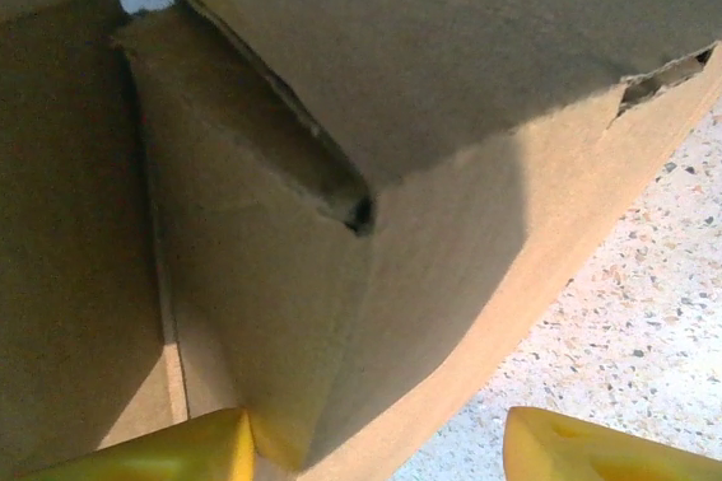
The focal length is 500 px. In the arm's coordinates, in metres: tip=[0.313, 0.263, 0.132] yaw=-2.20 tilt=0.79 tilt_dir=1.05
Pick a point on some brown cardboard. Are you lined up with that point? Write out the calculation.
Brown cardboard: pixel (66, 370)
Spot straight below the gripper: (636, 218)
Error right in the image ≈ -0.031 m
Error up in the image ≈ 0.022 m, ignoring height (the point only appears below the landing spot because of the viewpoint)
Image right, in the arm's axes = (cos(yaw), sin(yaw)) = (cos(-2.20), sin(-2.20)) = (-0.589, -0.808)
Image up, in the arm's axes = (-sin(yaw), cos(yaw)) = (0.808, -0.589)
Move = error right × image right + error up × image up = -0.031 × (-0.589, -0.808) + 0.022 × (0.808, -0.589) = (0.036, 0.012) m
Target = tip + move = (0.313, 0.263) + (0.036, 0.012) = (0.349, 0.275) m
Distance to move = √(0.036² + 0.012²) = 0.038 m
Lined up (within 0.02 m)? 0.038 ≥ 0.02, so no
